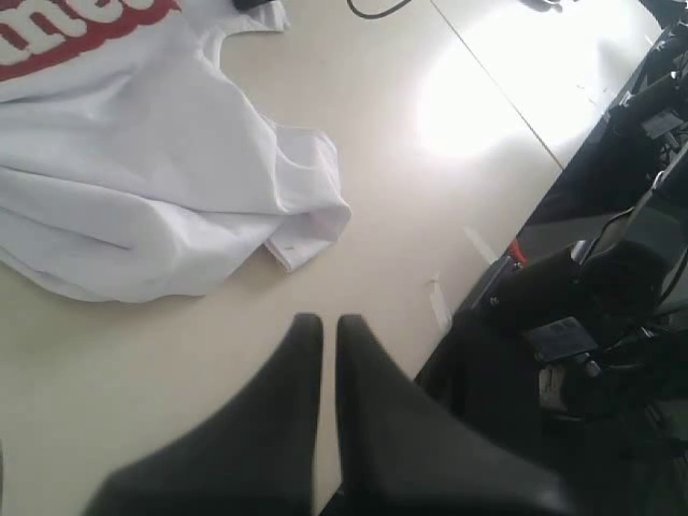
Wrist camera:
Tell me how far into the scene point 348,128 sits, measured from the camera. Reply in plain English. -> Point 348,128 has a depth from the camera of 590 mm.
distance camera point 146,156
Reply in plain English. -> Seen from the camera, point 146,156 lies at a depth of 395 mm.
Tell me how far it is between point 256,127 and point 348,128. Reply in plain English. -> Measured in 3D, the distance from point 256,127 to point 348,128 is 185 mm.
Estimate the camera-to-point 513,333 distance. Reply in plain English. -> Measured from the camera, point 513,333 is 551 mm away.
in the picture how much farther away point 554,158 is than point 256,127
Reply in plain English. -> The depth gap between point 256,127 and the farther point 554,158 is 429 mm.
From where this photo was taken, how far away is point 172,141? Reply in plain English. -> Point 172,141 is at a depth of 406 mm.
